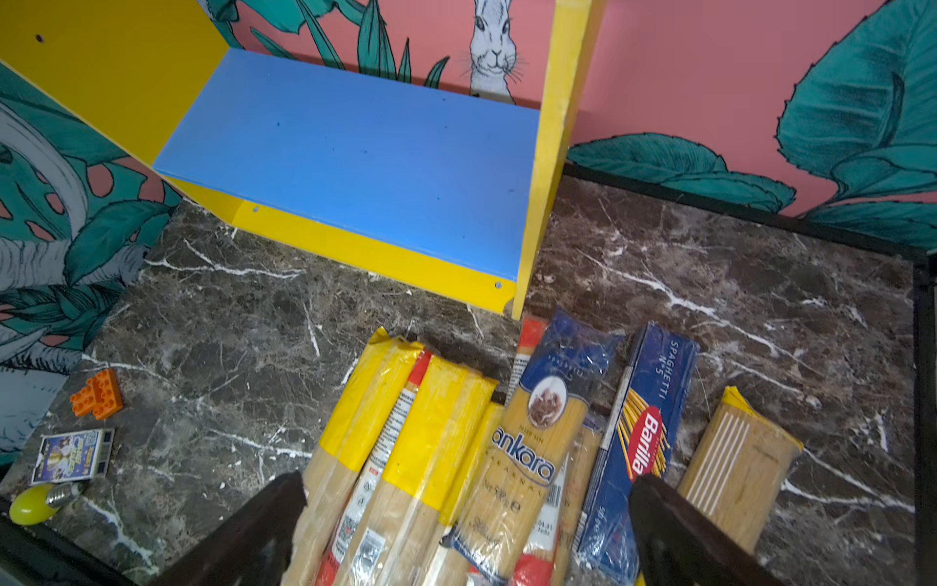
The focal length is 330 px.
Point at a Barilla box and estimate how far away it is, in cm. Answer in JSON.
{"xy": [639, 438], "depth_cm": 37.1}
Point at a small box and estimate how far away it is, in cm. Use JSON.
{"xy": [89, 456], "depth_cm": 45.1}
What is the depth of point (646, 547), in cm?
8.3
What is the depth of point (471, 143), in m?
0.387
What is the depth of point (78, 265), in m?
0.527
